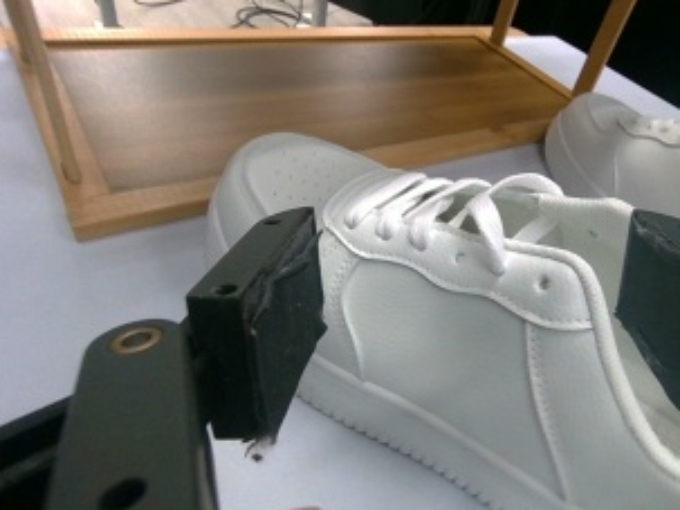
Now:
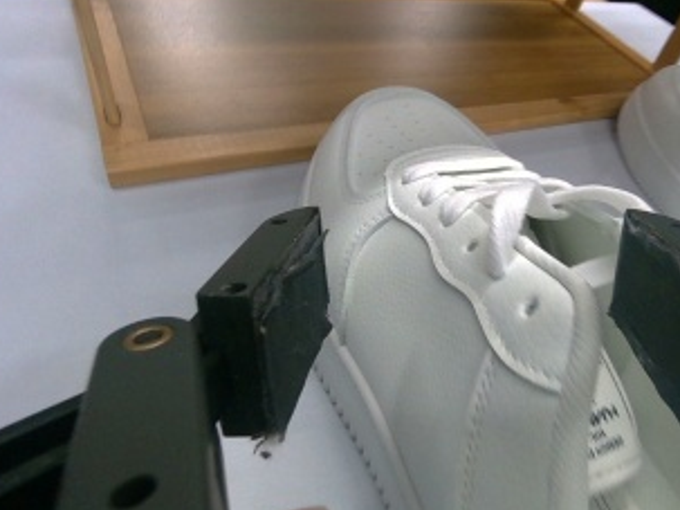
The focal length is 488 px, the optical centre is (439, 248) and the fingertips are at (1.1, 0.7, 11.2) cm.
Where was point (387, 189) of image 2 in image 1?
[338, 238]
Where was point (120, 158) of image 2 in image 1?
[83, 212]
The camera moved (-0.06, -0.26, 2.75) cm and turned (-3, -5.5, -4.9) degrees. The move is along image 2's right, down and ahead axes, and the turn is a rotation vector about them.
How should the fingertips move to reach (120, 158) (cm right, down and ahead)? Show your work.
Same point in image 1: (83, 212)
Lens distortion: small
Without the rotation = (83, 212) rotated by (3, 5.5, 4.9) degrees = (153, 162)
Parallax in x = 153 - 120 = 33 px
Pixels from centre = 153 - 439 = -286 px
Depth = (focal length * move right - pixels from centre * move ahead) / parallax = (488 * (-0.06) - (-286) * 2.75) / 33 = (-29.28 - (-786.5)) / 33 = 757.22 / 33 = 22.9 cm
Right of the camera ~ -15.2 cm
Down from the camera ~ -4.3 cm
From the fingertips = (right, down, depth) - fingertips = (-15.2, -4.3, 22.9) - (1.1, 0.7, 11.2) = (-16.3, -5.0, 11.7) cm
Is that point where the fingertips would close? no
